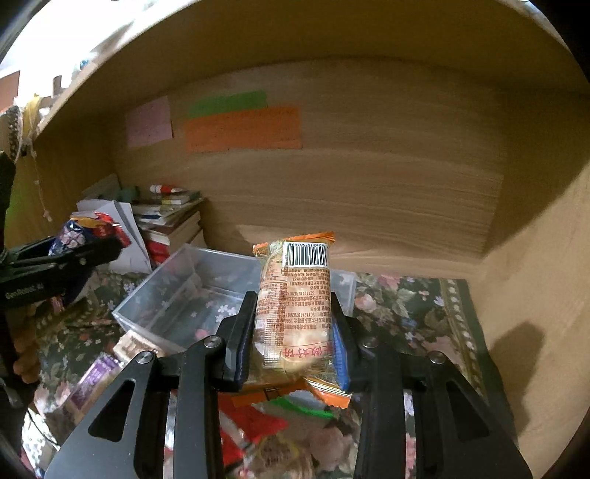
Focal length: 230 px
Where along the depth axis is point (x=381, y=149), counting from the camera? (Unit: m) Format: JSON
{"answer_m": 0.268}

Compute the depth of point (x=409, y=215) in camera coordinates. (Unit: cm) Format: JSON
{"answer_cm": 30.4}

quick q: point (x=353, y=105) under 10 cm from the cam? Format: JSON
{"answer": false}

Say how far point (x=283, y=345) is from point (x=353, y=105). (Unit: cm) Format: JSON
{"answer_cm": 28.8}

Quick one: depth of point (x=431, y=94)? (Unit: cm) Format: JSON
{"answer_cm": 20.2}

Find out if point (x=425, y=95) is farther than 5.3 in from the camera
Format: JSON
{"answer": true}

